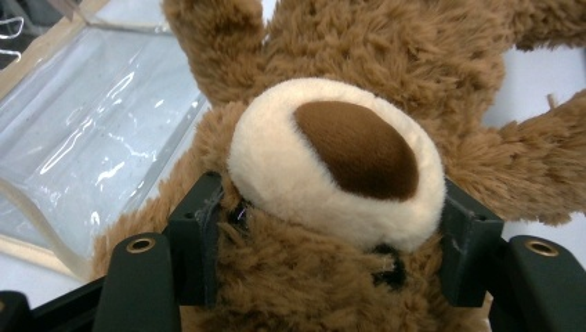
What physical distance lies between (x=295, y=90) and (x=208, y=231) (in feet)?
0.159

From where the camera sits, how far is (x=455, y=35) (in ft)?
0.416

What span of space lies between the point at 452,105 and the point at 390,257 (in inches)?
3.19

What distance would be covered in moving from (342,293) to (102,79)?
31.5 cm

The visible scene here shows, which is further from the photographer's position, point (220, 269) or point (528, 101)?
point (528, 101)

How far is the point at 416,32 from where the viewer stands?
12.6 cm

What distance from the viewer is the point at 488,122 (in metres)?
0.220

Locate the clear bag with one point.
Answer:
(90, 130)

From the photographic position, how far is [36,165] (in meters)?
0.247

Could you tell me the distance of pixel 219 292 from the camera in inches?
3.21

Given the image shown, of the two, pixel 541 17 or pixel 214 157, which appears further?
pixel 541 17

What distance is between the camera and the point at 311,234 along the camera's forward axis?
83 millimetres

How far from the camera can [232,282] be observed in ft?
0.268

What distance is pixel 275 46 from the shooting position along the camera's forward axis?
5.73 inches

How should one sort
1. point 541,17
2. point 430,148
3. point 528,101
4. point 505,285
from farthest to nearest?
point 528,101 > point 541,17 > point 430,148 > point 505,285

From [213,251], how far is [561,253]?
0.081m

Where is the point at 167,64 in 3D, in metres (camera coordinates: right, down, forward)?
(-0.122, -0.100, 0.294)

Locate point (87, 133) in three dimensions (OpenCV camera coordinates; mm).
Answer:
(-177, -28, 259)
